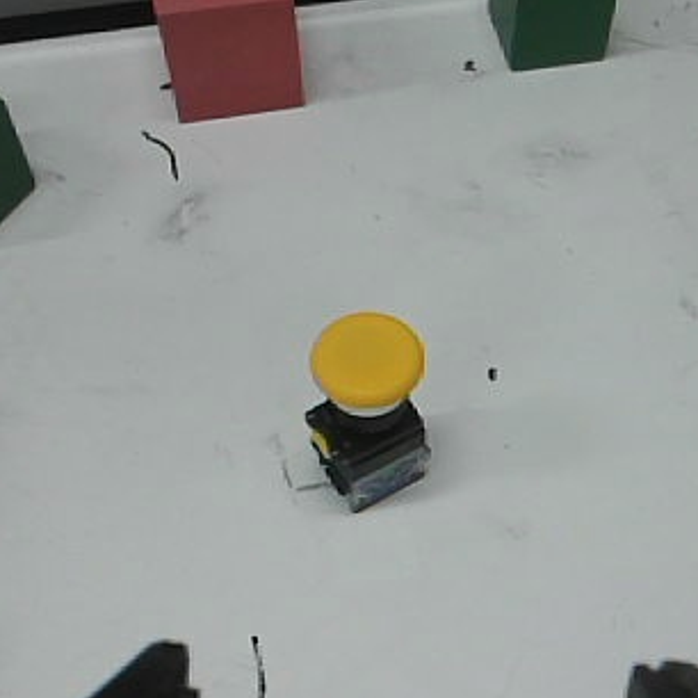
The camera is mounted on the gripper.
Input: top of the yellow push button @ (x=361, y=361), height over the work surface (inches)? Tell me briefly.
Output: It reaches 3.0 inches.
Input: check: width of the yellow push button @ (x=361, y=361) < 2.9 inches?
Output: yes
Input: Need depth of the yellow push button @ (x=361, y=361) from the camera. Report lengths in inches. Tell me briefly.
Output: Close to 14.5 inches.
